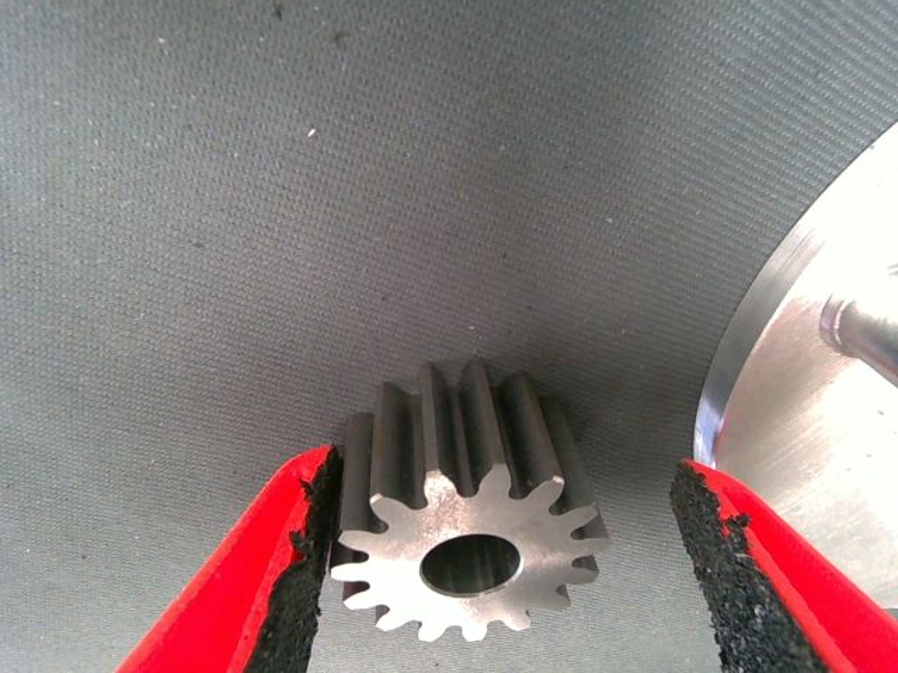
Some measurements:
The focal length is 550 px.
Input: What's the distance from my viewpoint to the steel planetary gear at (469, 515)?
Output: About 79 millimetres from the camera.
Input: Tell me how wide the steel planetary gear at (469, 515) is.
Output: About 38 millimetres.
